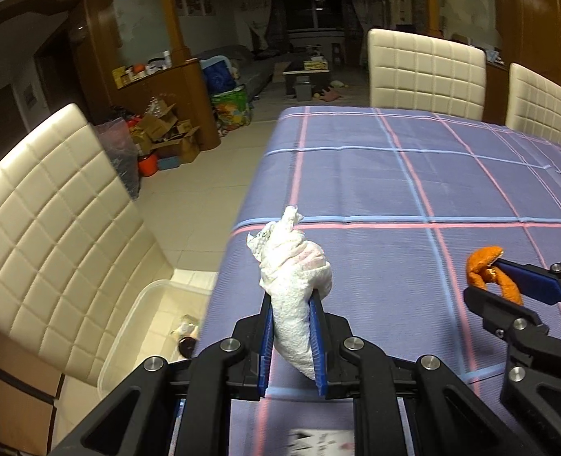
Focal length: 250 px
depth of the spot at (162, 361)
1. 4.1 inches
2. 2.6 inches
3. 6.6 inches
2
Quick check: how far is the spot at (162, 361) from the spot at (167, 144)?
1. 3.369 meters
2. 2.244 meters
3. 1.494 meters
2
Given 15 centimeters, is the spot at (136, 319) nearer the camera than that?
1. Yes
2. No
2
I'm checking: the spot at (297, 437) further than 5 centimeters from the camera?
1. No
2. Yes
2
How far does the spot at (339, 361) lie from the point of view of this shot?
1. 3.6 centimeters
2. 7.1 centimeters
2
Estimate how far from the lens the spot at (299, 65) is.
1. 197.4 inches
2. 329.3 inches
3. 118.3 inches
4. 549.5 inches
3
